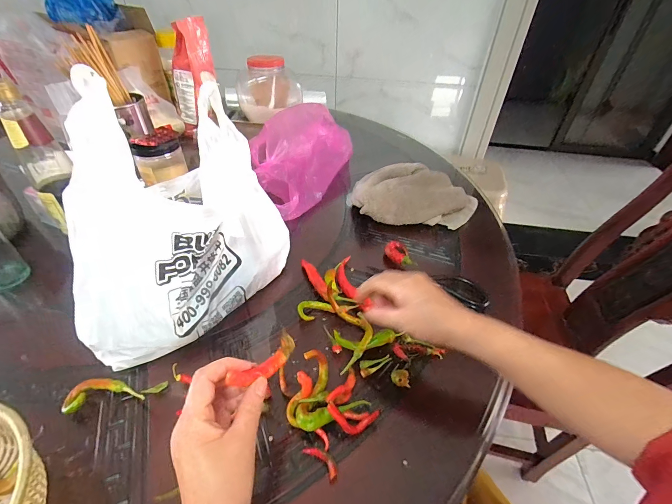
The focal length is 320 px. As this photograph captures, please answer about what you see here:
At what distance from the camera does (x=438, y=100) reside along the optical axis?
1.308 m

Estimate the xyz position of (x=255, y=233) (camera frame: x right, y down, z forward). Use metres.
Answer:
(-0.118, -0.027, 0.471)

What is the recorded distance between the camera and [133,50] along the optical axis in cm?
80.4

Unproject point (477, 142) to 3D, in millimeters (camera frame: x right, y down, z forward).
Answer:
(577, -447, 1323)

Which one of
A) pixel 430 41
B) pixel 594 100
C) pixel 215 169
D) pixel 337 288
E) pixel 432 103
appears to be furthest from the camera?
pixel 594 100

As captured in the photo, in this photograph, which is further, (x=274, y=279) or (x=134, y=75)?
(x=134, y=75)

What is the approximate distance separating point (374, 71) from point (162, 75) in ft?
2.571

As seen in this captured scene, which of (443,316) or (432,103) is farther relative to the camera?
(432,103)

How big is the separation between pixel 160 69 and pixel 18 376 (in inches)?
31.33

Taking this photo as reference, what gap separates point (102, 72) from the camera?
2.082ft

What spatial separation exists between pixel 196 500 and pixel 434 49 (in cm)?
142.2

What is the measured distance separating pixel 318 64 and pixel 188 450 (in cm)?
134.3

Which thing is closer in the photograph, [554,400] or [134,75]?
[554,400]

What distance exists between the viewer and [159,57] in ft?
2.784

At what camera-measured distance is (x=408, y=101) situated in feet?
4.388

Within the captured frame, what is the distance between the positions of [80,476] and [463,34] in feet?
4.809

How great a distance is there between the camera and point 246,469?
235 mm

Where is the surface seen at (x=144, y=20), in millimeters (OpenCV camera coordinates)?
(-482, -582, 817)

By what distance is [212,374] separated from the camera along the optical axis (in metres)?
0.257

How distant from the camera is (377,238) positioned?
0.604m

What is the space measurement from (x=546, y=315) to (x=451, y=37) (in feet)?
3.274

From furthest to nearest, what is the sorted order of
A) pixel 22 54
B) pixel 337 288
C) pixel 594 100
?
pixel 594 100, pixel 22 54, pixel 337 288

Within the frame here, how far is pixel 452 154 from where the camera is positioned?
139.8 cm
